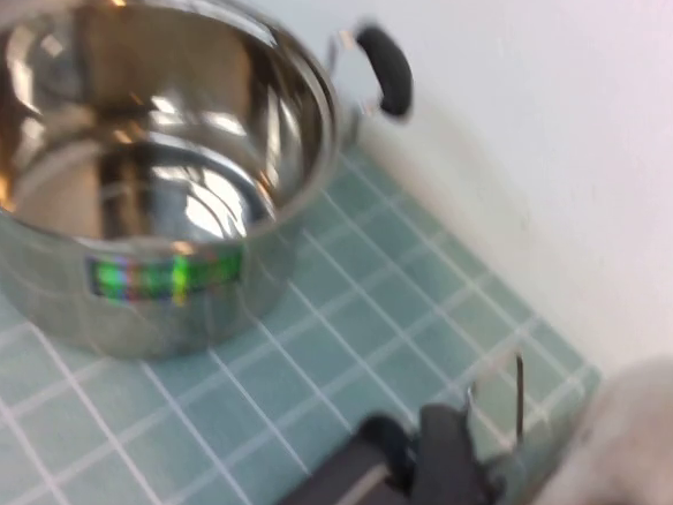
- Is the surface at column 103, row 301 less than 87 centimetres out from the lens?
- yes
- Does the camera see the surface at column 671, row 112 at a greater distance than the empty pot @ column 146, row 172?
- no
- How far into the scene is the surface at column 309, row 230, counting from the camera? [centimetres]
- I'd say 52.3 centimetres.
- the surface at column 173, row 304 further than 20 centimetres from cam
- yes
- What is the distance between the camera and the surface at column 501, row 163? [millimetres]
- 500 millimetres from the camera.
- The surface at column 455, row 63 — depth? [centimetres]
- 49.0 centimetres.
